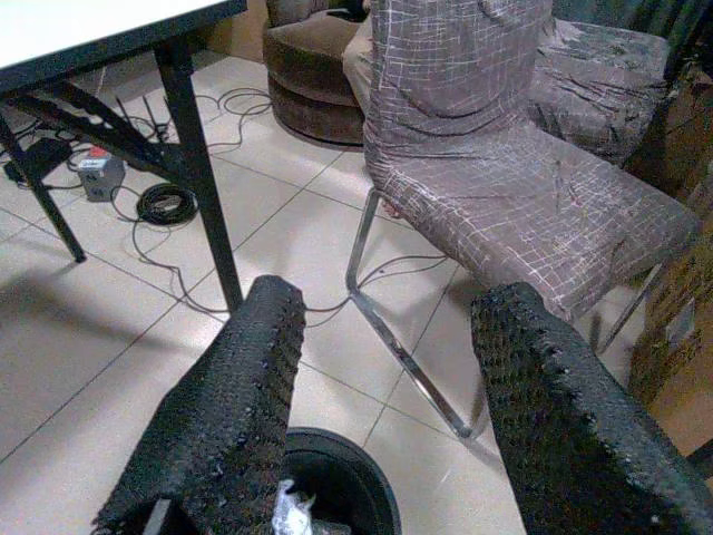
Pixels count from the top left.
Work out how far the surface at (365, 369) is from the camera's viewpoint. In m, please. ~0.947 meters
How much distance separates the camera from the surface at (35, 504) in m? ~0.747 meters
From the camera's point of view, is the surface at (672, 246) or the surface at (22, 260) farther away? The surface at (22, 260)
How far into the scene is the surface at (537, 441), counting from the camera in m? ~0.072 meters
